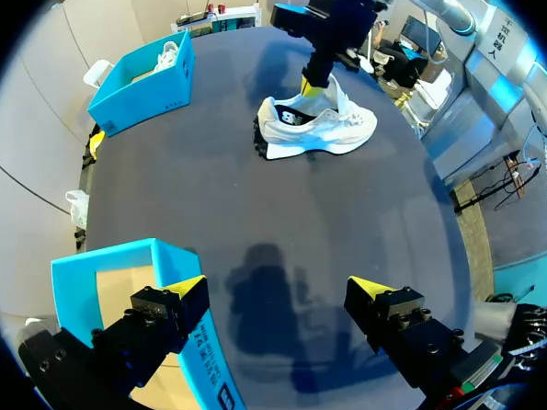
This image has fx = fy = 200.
What depth does the camera see point <382, 55> at? Report lengths in millimeters. Number only.
1322

Report the depth value at point <140, 143>. Report lengths in millimeters. Number only.
415

Work out how far point <222, 72> is from point <394, 242>. Report lengths in millimeters. Number only.
691

Quick one: depth of point <321, 142>? Report lengths in millimeters. Number only.
369

